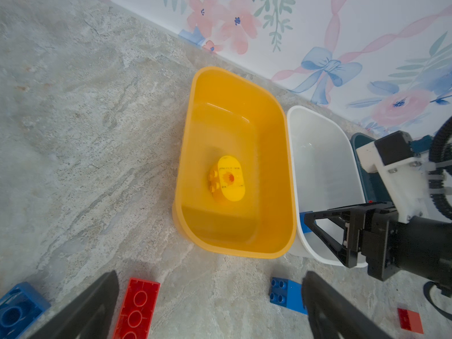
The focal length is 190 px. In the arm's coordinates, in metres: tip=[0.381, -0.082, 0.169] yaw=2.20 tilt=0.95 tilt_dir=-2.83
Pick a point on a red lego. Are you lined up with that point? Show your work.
Red lego: pixel (142, 290)
Spot straight below the gripper: (155, 272)
Offset right in the image ≈ -0.015 m
Offset up in the image ≈ -0.015 m
Image right, in the arm's axes = (cos(yaw), sin(yaw)) = (cos(2.20), sin(2.20)) = (-0.589, 0.808)
Image up, in the arm's axes = (-sin(yaw), cos(yaw)) = (-0.808, -0.589)
Move = offset right * image right + offset up * image up = -0.015 * (-0.589, 0.808) + (-0.015) * (-0.808, -0.589) = (0.021, -0.003) m
Target = tip + move = (0.381, -0.082) + (0.021, -0.003) = (0.402, -0.085) m
Distance to move = sqrt(0.021^2 + (-0.003)^2) = 0.021 m
Lined up (within 0.02 m)? 0.021 >= 0.02, so no
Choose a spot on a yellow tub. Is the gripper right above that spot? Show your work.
Yellow tub: pixel (235, 125)
Spot straight below the gripper: (155, 272)
Offset right in the image ≈ 0.119 m
Offset up in the image ≈ 0.223 m
Image right, in the arm's axes = (cos(yaw), sin(yaw)) = (cos(2.20), sin(2.20)) = (-0.589, 0.808)
Image up, in the arm's axes = (-sin(yaw), cos(yaw)) = (-0.808, -0.589)
Move = offset right * image right + offset up * image up = 0.119 * (-0.589, 0.808) + 0.223 * (-0.808, -0.589) = (-0.250, -0.035) m
Target = tip + move = (0.381, -0.082) + (-0.250, -0.035) = (0.131, -0.117) m
Distance to move = sqrt((-0.250)^2 + (-0.035)^2) = 0.252 m
Lined up (within 0.02 m)? 0.252 >= 0.02, so no
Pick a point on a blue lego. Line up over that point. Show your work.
Blue lego: pixel (285, 296)
Spot straight below the gripper: (155, 272)
Offset right in the image ≈ 0.166 m
Offset up in the image ≈ -0.030 m
Image right, in the arm's axes = (cos(yaw), sin(yaw)) = (cos(2.20), sin(2.20)) = (-0.589, 0.808)
Image up, in the arm's axes = (-sin(yaw), cos(yaw)) = (-0.808, -0.589)
Move = offset right * image right + offset up * image up = 0.166 * (-0.589, 0.808) + (-0.030) * (-0.808, -0.589) = (-0.074, 0.152) m
Target = tip + move = (0.381, -0.082) + (-0.074, 0.152) = (0.307, 0.070) m
Distance to move = sqrt((-0.074)^2 + 0.152^2) = 0.169 m
Lined up already (within 0.02 m)? 0.169 >= 0.02, so no
